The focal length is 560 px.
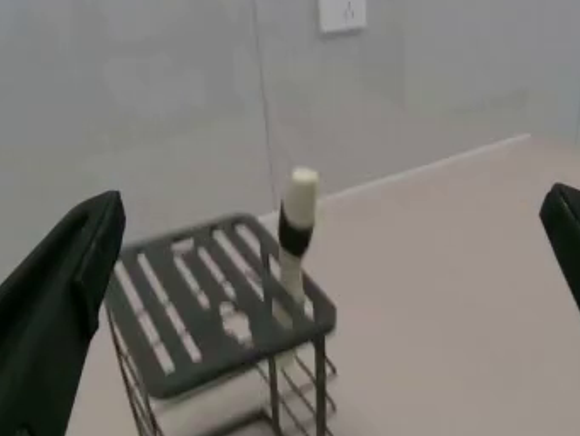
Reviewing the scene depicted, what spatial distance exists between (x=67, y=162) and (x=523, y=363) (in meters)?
0.590

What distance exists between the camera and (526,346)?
1.862 ft

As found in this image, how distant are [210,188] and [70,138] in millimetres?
213

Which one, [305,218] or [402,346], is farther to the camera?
[402,346]

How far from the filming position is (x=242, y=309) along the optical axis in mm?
316

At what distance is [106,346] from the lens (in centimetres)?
61.3

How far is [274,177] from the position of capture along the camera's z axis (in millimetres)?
906

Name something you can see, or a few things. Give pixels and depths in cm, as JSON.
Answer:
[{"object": "handle", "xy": [300, 220], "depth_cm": 28.6}, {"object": "rack", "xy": [223, 360], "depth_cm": 28.0}]

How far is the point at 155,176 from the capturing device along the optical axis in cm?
79.7

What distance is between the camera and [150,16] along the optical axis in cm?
73.3

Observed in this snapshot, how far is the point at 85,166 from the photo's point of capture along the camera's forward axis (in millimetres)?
741

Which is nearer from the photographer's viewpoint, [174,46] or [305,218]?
[305,218]

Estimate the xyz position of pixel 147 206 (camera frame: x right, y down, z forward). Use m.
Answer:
(-0.205, -0.015, 0.805)

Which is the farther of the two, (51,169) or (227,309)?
(51,169)

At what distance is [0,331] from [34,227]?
692mm

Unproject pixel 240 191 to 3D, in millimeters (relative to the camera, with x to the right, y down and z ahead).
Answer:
(-78, -40, 881)

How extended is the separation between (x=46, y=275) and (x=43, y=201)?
0.679 metres

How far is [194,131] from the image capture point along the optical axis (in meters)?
0.810
